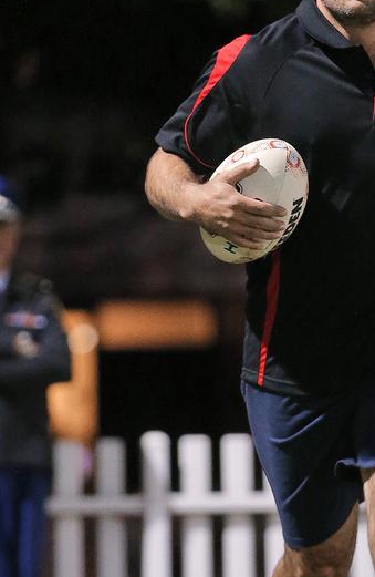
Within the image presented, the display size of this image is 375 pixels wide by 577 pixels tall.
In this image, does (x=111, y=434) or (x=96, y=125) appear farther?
(x=111, y=434)

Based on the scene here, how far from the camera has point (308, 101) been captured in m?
9.07

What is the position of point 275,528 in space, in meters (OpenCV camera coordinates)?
(0.39, 1.07, 15.96)

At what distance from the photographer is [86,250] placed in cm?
2428

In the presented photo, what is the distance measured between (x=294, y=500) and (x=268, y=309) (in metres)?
0.52

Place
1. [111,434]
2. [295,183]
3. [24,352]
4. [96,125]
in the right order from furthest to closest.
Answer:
[111,434], [96,125], [24,352], [295,183]

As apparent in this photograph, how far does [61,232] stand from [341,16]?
1482cm

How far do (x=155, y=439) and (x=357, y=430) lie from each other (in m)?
6.78

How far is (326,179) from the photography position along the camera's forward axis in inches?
356

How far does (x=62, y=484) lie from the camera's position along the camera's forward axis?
16.1 metres

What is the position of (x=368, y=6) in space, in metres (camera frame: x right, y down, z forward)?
(0.46, -0.71, 9.10)

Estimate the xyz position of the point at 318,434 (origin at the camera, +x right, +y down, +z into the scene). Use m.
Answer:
(0.34, 0.38, 9.37)

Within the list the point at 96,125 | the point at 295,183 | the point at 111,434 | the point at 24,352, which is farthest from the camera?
the point at 111,434

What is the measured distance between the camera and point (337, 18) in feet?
30.2

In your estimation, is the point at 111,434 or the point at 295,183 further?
the point at 111,434

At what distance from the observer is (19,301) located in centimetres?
1613

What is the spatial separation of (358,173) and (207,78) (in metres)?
0.55

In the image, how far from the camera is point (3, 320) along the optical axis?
15.9 meters

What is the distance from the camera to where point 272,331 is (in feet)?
30.9

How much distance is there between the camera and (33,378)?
15693 millimetres

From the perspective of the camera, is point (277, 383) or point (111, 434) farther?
point (111, 434)

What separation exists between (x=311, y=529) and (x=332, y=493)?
0.11 meters

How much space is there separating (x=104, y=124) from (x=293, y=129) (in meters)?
12.5
